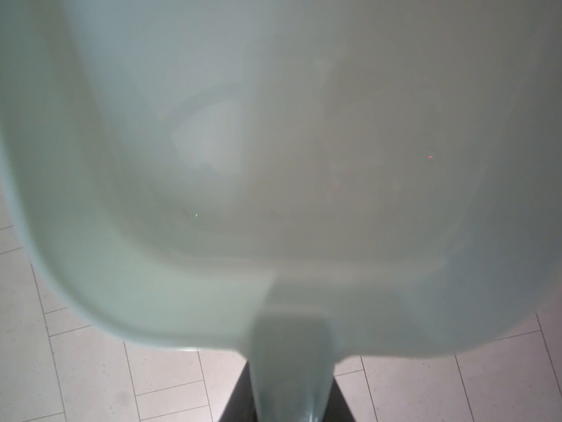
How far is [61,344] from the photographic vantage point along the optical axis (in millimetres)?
392

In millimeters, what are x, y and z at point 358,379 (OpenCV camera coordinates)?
(114, 231, 332)

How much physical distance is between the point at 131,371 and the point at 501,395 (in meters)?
0.556

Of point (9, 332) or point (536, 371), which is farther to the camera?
point (9, 332)

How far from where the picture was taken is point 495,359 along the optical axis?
1.028 feet

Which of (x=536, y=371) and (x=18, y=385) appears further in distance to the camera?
(x=18, y=385)

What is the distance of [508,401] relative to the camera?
1.013ft

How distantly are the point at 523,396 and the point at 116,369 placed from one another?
610mm

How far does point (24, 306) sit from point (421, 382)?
64.4cm

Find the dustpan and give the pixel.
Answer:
(285, 164)

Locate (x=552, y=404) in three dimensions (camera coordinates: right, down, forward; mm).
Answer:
(370, 245, 302)

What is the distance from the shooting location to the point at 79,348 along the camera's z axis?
0.390 meters

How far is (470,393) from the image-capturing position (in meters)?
0.314

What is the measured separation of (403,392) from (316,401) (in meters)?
0.358

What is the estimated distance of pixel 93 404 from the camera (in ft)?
1.223

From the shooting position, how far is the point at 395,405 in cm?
32.3

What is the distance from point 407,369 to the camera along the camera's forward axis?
1.068 feet
